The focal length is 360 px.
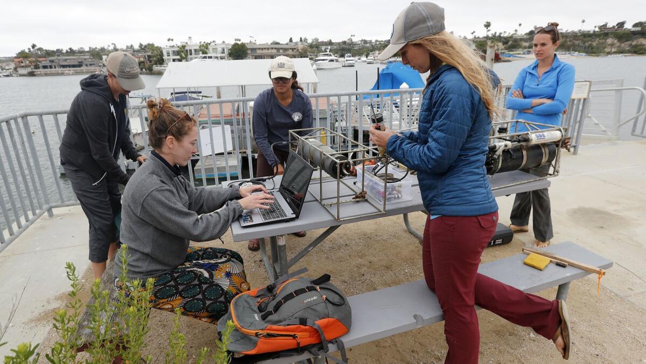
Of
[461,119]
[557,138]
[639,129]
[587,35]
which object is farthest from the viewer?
[587,35]

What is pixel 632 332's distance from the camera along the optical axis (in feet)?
7.77

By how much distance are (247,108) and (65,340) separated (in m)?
3.82

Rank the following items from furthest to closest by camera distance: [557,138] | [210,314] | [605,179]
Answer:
1. [605,179]
2. [557,138]
3. [210,314]

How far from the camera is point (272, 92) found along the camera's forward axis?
335cm

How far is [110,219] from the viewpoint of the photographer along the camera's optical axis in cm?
279

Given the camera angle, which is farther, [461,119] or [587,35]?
[587,35]

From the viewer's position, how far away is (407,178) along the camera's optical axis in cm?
247

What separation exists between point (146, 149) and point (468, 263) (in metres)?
3.77

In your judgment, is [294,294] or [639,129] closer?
[294,294]

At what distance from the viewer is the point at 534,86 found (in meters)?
3.27

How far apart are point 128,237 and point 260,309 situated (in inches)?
31.7

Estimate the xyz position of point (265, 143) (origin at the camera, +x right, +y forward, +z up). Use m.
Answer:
(-0.54, 3.34, 0.35)

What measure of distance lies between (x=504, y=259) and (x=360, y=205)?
1.08m

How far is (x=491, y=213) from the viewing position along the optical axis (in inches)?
68.2

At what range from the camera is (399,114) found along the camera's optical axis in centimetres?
542

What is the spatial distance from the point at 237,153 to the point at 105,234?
1990mm

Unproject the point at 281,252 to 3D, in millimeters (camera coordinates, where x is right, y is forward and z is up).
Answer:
(-276, 2381, -466)

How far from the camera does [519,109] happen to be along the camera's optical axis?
3332 millimetres

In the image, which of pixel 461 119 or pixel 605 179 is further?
pixel 605 179

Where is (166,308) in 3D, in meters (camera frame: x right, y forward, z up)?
(-0.81, 1.87, -0.65)

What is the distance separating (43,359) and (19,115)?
8.63 feet

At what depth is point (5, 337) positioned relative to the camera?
2492 mm
